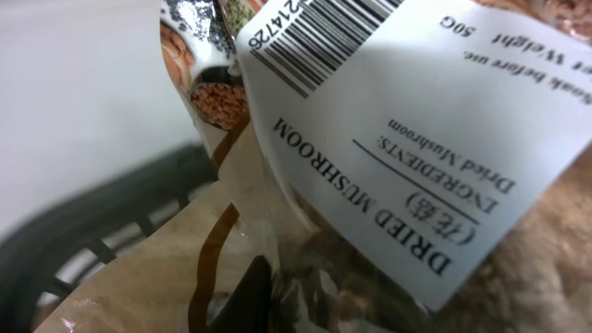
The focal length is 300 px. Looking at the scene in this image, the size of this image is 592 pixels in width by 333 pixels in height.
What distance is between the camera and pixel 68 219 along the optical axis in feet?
0.67

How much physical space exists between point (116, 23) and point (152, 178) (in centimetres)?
14.9

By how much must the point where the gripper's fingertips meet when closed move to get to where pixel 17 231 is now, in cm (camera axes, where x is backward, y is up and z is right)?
(-9.4, -0.7, -17.8)

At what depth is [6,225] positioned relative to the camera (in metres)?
0.32

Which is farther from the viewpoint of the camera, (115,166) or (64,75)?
(115,166)

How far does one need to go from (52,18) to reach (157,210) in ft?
0.57

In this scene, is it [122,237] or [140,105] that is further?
[140,105]

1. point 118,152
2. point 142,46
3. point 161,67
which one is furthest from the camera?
point 118,152

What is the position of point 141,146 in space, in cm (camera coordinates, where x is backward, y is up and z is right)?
(-36.3, 2.5, -19.0)

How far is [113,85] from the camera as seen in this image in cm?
30.0

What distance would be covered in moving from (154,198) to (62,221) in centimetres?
6.0

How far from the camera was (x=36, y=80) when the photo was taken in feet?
0.84

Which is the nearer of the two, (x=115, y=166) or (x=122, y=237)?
(x=122, y=237)

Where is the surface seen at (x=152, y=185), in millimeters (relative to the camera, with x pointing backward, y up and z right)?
(-236, -15, -115)

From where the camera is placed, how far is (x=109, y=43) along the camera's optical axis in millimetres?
274

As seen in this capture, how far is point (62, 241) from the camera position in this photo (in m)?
0.20

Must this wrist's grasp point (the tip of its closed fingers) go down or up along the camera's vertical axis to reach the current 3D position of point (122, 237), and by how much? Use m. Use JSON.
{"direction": "down", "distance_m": 0.021}

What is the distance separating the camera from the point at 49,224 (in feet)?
0.65

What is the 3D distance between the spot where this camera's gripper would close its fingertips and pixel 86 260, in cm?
19.9

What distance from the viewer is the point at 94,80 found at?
0.937 ft

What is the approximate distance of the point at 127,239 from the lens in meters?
0.24

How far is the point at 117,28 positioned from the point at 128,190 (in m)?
0.15

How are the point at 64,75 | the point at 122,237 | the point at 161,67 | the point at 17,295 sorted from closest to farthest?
the point at 17,295 → the point at 122,237 → the point at 64,75 → the point at 161,67

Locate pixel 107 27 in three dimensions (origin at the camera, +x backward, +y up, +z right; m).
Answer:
(-0.264, 0.124, -0.169)

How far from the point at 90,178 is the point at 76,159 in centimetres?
3.3
